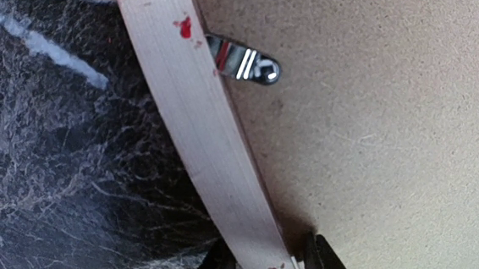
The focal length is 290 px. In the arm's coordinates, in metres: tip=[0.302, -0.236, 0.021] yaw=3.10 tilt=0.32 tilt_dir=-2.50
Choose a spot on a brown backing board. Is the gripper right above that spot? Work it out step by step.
Brown backing board: at (393, 1)
Going straight down, the gripper lands at: (270, 248)
Gap right in the image ≈ 0.042 m
Gap up in the image ≈ 0.084 m
Image right, in the arm's axes = (cos(yaw), sin(yaw)) = (cos(3.10), sin(3.10)) = (-0.999, 0.042)
Image up, in the arm's axes = (-sin(yaw), cos(yaw)) = (-0.042, -0.999)
Move = gap right × image right + gap up × image up = 0.042 × (-0.999, 0.042) + 0.084 × (-0.042, -0.999) = (-0.045, -0.082) m
New position = tip + move = (0.302, -0.236) + (-0.045, -0.082) = (0.257, -0.318) m
Length of the move = √((-0.045)² + (-0.082)²) = 0.094 m
Lined up (within 0.02 m)? 0.094 ≥ 0.02, so no
